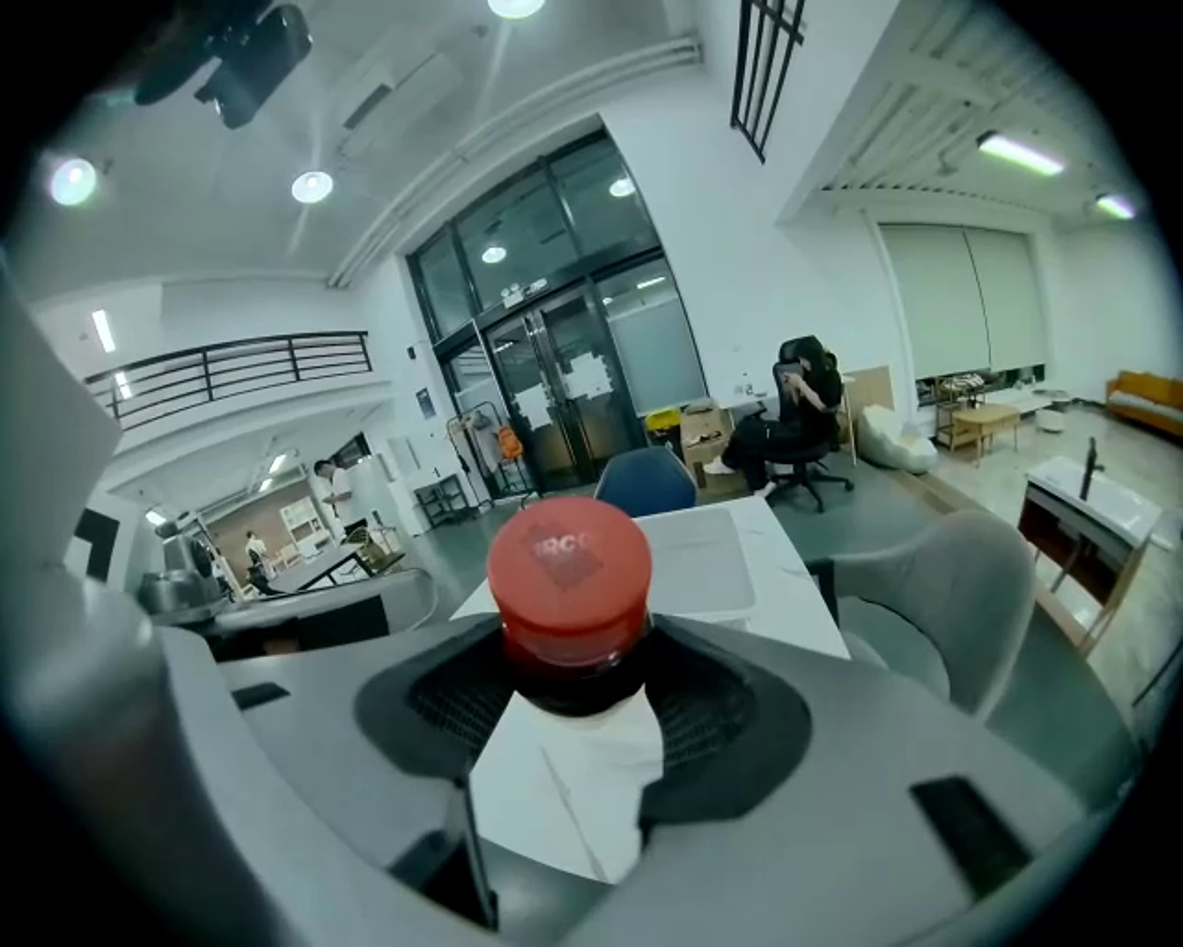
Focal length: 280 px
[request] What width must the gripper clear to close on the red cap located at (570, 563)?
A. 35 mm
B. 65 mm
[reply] B
